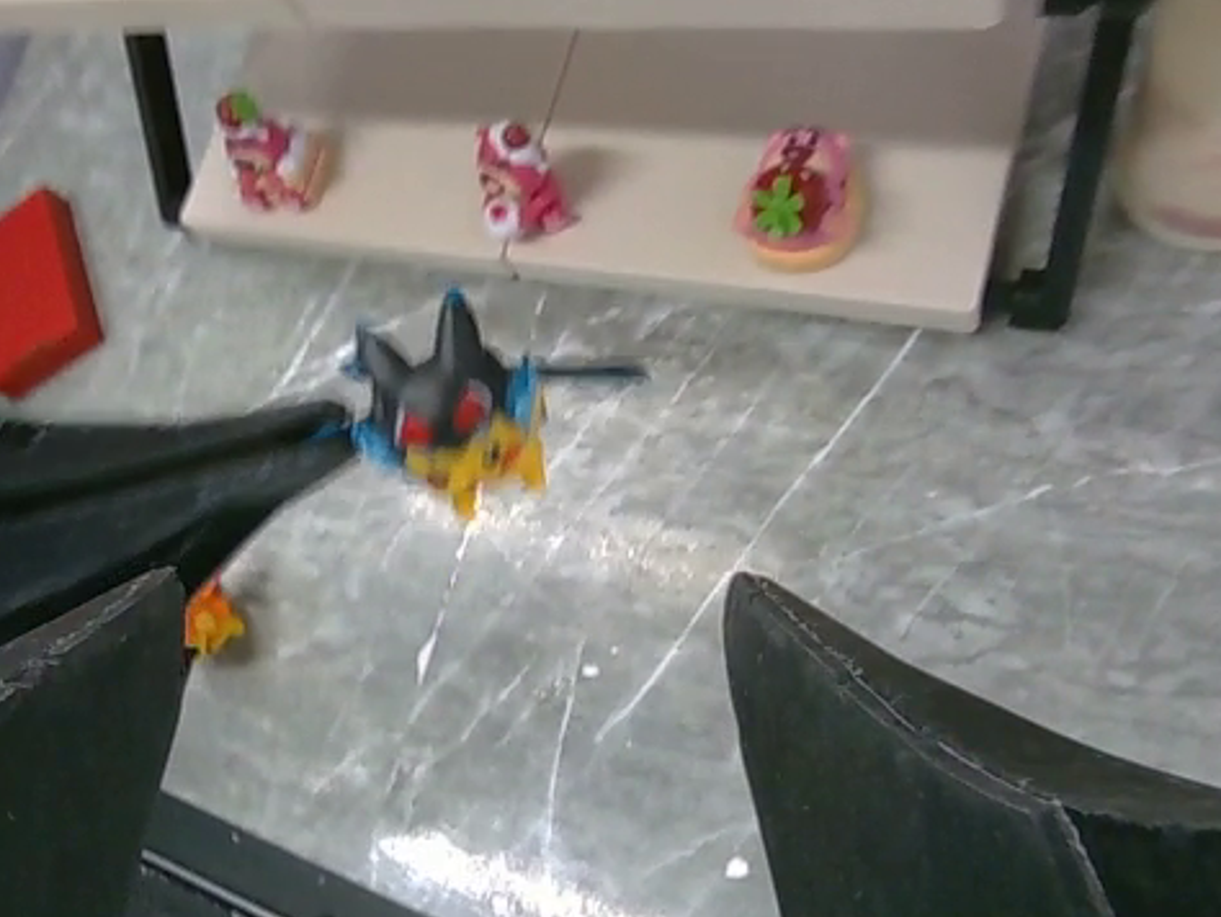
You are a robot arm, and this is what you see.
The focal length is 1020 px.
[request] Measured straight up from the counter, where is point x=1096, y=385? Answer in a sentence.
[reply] Its height is 0 millimetres.
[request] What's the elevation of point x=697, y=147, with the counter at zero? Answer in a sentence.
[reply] It's 27 millimetres up.
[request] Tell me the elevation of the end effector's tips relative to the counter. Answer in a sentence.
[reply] I'd estimate 332 millimetres.
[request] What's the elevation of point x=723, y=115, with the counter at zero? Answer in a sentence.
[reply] Its height is 26 millimetres.
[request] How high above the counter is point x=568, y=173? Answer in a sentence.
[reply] Its height is 26 millimetres.
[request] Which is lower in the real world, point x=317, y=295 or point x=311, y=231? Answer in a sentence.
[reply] Point x=317, y=295 is lower.
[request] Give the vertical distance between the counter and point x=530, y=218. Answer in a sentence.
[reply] Its height is 44 millimetres.
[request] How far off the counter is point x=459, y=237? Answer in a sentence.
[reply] It's 26 millimetres up.
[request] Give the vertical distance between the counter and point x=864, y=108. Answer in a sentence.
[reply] It's 26 millimetres up.
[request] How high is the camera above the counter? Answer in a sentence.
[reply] It's 467 millimetres up.
